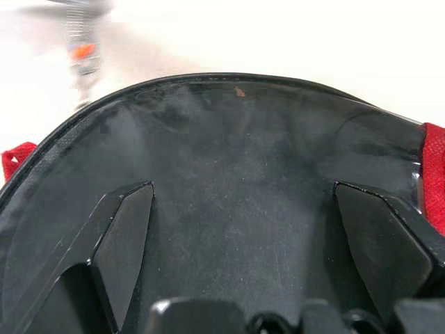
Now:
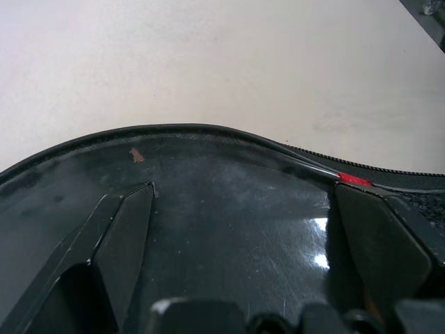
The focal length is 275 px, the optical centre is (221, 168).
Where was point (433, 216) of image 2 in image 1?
out of view
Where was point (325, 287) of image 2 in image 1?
moved
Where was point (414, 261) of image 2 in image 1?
on the gripper
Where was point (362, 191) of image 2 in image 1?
on the gripper
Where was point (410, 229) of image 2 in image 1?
on the gripper
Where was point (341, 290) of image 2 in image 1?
on the gripper
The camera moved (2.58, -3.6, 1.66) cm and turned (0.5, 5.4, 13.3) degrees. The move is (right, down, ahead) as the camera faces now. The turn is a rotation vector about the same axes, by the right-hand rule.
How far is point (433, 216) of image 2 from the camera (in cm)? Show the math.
In image 1: out of view, so can't triangulate
Depth by eye: about 9.5 cm
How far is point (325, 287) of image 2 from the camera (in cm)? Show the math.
In image 1: it moved, so can't triangulate
Depth by eye: about 8.7 cm
